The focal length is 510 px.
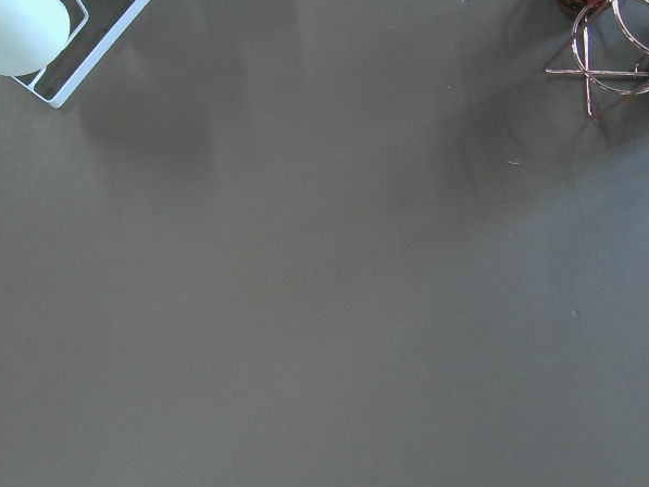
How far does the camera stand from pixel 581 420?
0.43 metres

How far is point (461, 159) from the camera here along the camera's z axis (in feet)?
1.49

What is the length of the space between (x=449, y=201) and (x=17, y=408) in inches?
16.11

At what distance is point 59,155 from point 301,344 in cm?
27.3

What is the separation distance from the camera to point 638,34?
0.47 meters

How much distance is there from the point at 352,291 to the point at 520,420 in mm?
176

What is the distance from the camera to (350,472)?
0.42m

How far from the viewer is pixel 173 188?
446 millimetres

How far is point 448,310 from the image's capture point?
43.7 cm

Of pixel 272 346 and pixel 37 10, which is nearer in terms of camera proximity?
pixel 37 10

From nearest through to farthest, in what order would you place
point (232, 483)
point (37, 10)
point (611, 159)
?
point (37, 10) → point (232, 483) → point (611, 159)

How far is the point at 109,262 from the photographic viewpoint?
437 millimetres

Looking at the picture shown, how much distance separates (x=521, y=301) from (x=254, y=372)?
0.24 meters

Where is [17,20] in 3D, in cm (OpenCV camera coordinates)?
(-21.1, -15.4, 34.4)

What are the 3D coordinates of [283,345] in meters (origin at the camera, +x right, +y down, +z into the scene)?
(-0.035, 0.087, 0.431)

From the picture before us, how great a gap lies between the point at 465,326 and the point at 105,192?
0.34m

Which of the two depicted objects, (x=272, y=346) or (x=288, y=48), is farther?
(x=288, y=48)

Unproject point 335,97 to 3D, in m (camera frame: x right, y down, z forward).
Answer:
(0.010, -0.133, 0.459)

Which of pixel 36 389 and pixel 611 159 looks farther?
pixel 611 159

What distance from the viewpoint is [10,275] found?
1.425 ft

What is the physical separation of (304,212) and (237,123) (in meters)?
0.10

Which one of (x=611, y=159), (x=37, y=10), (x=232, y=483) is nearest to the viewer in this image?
(x=37, y=10)

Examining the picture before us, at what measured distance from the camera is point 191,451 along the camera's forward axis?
0.42 meters
